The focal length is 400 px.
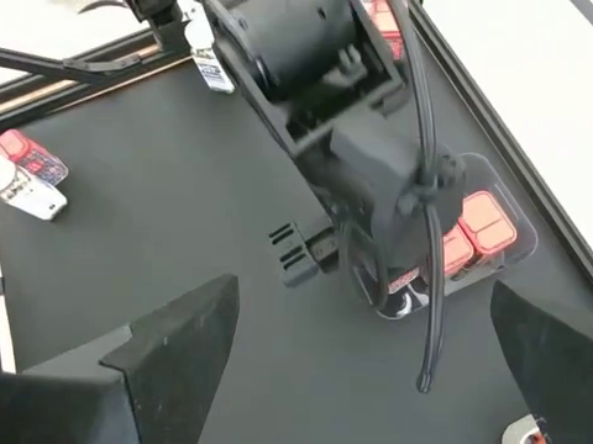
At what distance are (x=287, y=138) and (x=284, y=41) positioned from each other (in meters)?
0.048

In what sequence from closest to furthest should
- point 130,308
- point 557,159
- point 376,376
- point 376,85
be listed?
point 376,85 < point 376,376 < point 130,308 < point 557,159

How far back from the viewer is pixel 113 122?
2.157 feet

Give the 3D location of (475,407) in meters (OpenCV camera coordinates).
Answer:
(0.201, 0.210, 0.433)

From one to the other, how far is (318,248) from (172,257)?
0.288 meters

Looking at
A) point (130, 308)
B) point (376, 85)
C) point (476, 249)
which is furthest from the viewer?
point (130, 308)

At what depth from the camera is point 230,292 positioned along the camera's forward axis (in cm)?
9.9

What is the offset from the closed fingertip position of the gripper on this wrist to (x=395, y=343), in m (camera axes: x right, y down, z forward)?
(0.099, 0.127, 0.364)

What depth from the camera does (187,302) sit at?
87mm

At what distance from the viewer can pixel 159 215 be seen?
58.5 centimetres

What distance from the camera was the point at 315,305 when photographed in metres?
0.504

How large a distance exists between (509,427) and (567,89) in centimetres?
148.3

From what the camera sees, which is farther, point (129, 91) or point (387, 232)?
point (129, 91)

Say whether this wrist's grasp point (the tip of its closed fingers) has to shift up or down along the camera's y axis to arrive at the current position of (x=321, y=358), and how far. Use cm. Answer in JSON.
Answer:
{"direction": "down", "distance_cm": 14.5}

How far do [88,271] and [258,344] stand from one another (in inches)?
10.31

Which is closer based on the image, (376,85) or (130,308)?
(376,85)

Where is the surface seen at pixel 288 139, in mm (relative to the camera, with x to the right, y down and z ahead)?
(-4, -44, 217)

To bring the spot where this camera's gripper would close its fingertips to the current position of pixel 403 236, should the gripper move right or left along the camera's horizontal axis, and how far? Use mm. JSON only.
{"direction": "right", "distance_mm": 42}

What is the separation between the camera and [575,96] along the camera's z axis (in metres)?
1.413

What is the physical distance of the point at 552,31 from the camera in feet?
5.011

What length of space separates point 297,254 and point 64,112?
544mm

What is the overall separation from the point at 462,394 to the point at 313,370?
174mm

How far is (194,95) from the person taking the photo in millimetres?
650

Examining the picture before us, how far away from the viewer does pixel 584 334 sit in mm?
70

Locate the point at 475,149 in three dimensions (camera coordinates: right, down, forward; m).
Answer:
(0.248, -0.100, 0.536)

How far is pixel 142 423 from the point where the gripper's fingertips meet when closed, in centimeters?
6.4

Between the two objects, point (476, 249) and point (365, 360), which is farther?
point (365, 360)
